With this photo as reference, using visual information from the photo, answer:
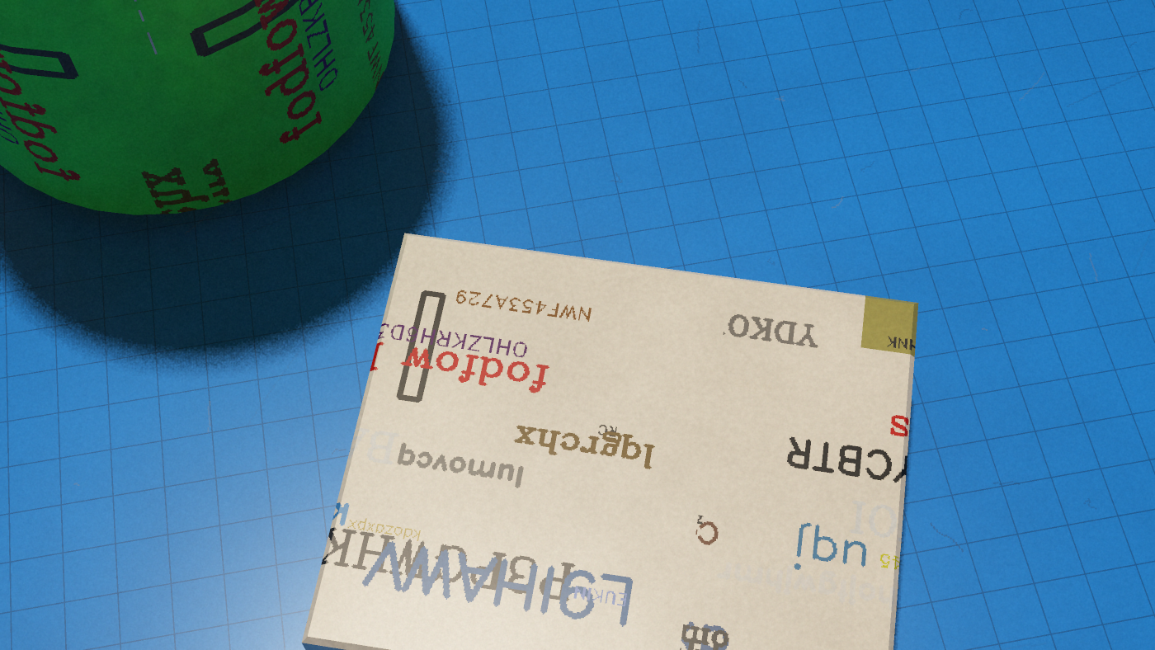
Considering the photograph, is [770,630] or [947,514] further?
[947,514]

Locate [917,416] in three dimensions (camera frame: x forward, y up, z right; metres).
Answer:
(0.271, -0.015, 0.058)

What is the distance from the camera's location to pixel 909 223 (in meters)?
0.29

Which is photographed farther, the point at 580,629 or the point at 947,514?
the point at 947,514

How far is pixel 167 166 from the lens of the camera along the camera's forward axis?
0.27m

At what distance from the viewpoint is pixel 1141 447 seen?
0.27 meters

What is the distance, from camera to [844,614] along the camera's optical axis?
22.8 centimetres

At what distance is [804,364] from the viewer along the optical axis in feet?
0.81

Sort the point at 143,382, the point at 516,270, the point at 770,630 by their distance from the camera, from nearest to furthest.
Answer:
the point at 770,630
the point at 516,270
the point at 143,382

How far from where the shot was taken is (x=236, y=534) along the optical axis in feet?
0.86

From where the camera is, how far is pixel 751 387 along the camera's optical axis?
0.24 m

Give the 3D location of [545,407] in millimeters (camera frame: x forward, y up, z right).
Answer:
(244, -13, -5)

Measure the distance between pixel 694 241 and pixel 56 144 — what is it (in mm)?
111

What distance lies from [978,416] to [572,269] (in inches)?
2.94

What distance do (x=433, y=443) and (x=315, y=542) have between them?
0.04 meters

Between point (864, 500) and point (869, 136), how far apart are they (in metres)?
0.09

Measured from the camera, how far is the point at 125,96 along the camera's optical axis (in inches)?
10.01

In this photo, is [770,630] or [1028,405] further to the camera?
[1028,405]

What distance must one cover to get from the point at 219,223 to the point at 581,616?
10.9 centimetres

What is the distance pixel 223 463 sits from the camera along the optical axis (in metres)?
0.27

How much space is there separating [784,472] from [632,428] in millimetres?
24

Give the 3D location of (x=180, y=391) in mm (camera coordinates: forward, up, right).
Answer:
(275, -11, -68)

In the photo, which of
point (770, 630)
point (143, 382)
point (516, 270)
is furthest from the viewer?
point (143, 382)
